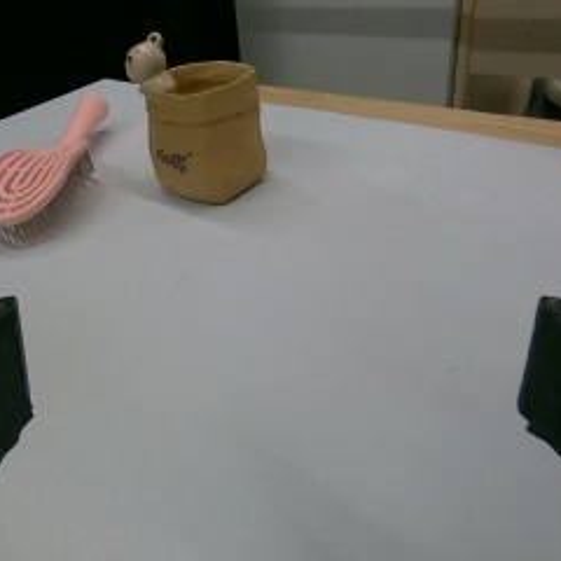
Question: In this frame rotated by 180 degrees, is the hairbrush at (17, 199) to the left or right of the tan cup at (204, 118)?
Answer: Right

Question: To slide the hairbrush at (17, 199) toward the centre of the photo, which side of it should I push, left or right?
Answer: Left

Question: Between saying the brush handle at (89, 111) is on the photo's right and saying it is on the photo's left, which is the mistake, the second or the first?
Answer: The first

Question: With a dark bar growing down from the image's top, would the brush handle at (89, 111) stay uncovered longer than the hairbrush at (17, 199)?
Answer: No

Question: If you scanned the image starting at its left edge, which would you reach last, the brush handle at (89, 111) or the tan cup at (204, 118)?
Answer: The tan cup

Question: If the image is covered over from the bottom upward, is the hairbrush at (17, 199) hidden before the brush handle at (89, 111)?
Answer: Yes

